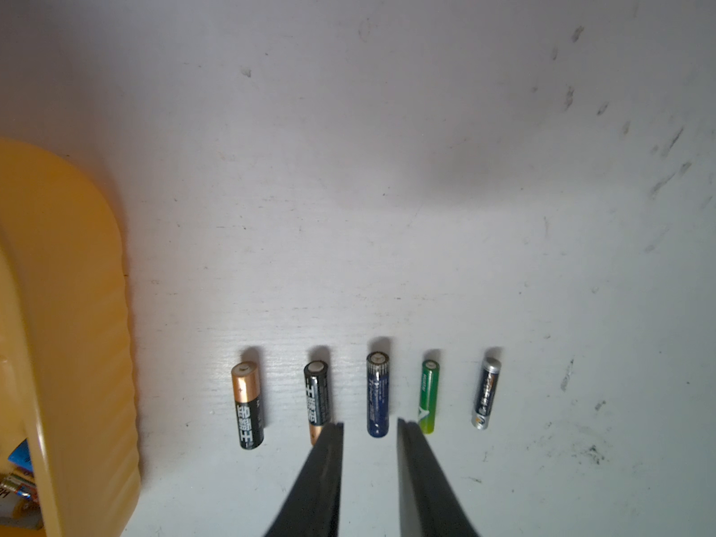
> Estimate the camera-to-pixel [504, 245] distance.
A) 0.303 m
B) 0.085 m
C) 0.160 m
C) 0.160 m
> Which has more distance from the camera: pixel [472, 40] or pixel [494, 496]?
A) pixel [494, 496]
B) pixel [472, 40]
A) pixel [494, 496]
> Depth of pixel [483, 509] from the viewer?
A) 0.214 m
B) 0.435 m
A) 0.214 m
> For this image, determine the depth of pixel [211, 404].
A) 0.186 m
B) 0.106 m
A) 0.186 m
